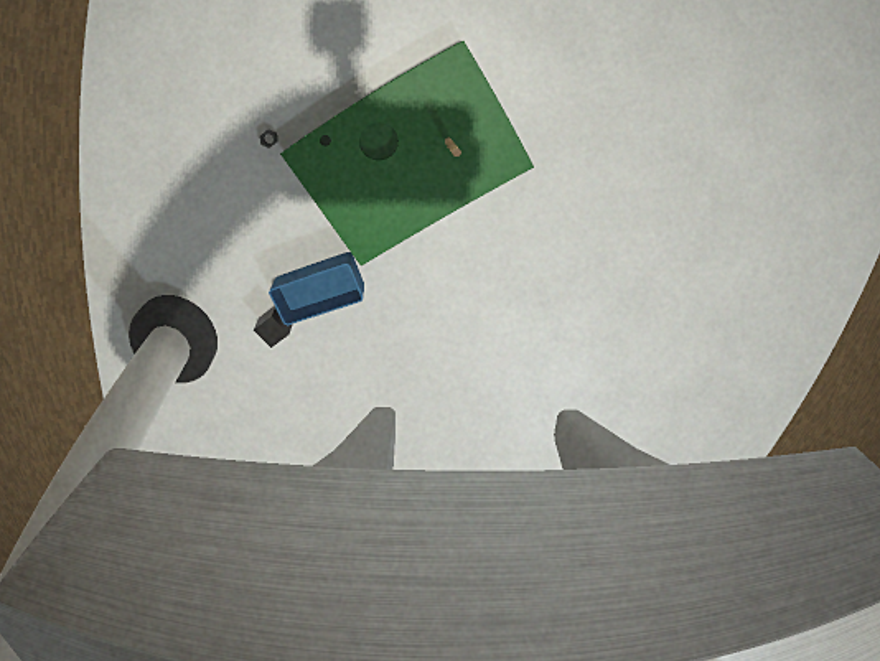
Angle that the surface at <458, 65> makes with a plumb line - 90°
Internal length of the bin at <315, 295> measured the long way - 2.8 inches
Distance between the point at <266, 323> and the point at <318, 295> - 2.1 inches
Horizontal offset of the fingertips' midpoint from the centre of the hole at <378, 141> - 1.4 inches
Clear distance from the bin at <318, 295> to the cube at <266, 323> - 0.2 inches
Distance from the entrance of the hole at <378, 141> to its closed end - 0.3 inches
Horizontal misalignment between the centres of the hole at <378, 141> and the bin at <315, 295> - 5.4 inches
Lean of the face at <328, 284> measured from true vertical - 90°
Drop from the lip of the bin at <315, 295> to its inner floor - 1.0 inches
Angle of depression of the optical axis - 60°
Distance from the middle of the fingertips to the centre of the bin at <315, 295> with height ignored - 5.2 inches
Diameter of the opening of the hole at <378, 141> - 1.2 inches
